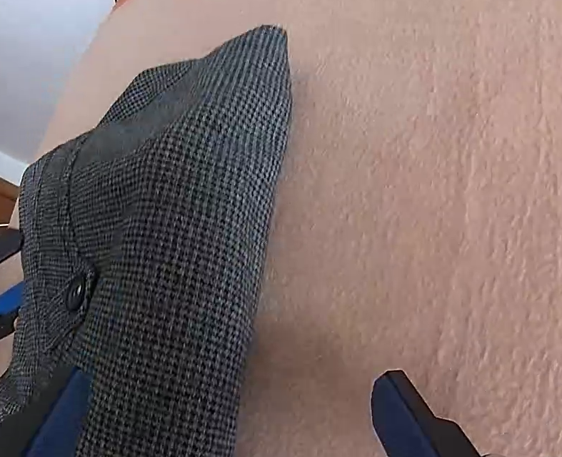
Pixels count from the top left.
Operator: depth of the pants @ (168,250)
Use millimetres.
Robot: The pants @ (168,250) sit 155 millimetres from the camera.
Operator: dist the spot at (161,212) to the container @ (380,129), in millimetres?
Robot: I can't tell, because I don't see any container.
Operator: In this photo, does the spot at (560,69) lie less than 60 millimetres from the point the shot was taken from? Write 1 for yes and 0 for no.
Robot: 0
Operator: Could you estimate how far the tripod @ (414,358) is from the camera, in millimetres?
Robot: I can't answer that: there isn't a tripod in the photo.
Operator: Estimate how far from the lens the spot at (398,92) is. Use millimetres.
Robot: The spot at (398,92) appears at a camera distance of 176 millimetres.
